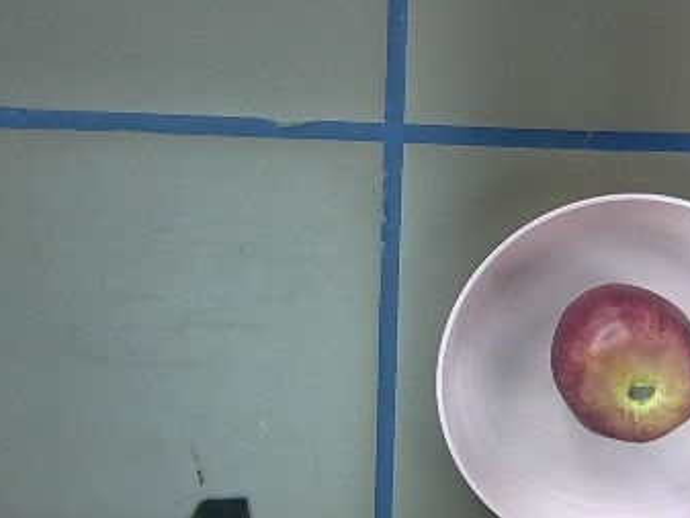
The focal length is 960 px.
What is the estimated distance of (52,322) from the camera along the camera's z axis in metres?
0.528

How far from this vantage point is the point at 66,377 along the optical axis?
1.748 ft

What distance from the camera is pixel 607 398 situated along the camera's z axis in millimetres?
427

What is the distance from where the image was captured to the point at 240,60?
0.490 meters

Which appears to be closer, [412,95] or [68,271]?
[412,95]

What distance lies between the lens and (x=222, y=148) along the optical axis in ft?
1.641

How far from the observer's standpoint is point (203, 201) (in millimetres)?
506

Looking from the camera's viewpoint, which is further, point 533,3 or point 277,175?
point 277,175

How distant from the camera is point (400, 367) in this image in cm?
51.3

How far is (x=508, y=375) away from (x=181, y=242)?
0.604ft

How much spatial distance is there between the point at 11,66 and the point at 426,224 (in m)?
0.220

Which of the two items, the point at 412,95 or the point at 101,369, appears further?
the point at 101,369

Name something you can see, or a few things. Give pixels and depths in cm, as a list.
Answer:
- apple (629,365): 42.3 cm

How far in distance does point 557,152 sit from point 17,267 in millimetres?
286

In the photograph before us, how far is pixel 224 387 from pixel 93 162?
13.4 centimetres

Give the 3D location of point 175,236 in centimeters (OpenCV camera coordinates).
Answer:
(-8.7, -1.1, 51.1)

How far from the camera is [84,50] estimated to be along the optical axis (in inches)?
19.60

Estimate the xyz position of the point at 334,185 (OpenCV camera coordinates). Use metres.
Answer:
(-0.005, -0.038, 0.497)
